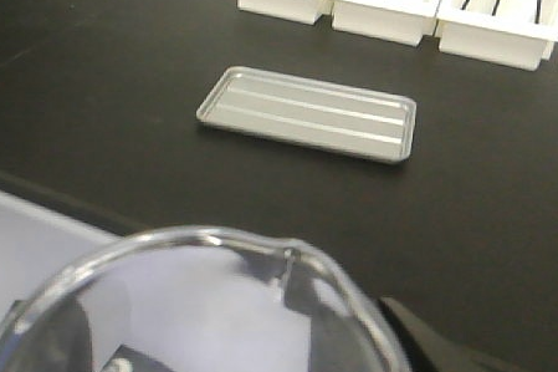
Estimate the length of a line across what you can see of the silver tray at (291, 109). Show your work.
Actual size: about 23.6 cm
Edge pixels: (209, 94), (411, 132)
Size in the image = sqrt((411 - 209)^2 + (132 - 94)^2) = 206 px
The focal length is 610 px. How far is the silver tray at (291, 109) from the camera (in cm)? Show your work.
Depth = focal length * actual size / size in the image = 610 * 23.6 / 206 = 69.9 cm
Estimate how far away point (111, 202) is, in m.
0.582
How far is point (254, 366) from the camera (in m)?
0.120
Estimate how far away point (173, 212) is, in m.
0.574
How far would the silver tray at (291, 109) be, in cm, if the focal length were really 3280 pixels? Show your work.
Depth = focal length * actual size / size in the image = 3280 * 23.6 / 206 = 375.8 cm
